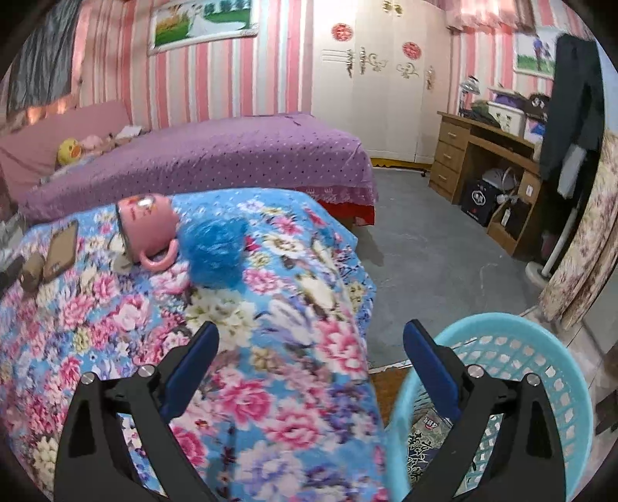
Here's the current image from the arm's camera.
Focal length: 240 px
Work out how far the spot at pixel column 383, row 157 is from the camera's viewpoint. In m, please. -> 2.280 m.
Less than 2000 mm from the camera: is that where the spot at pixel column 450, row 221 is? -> Yes.
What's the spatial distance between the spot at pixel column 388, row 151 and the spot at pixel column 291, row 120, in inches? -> 48.5 in.
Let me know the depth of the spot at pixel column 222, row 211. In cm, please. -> 30.5 cm.
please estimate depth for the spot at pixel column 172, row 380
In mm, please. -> 64 mm.
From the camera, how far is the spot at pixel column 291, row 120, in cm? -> 148.4 cm.
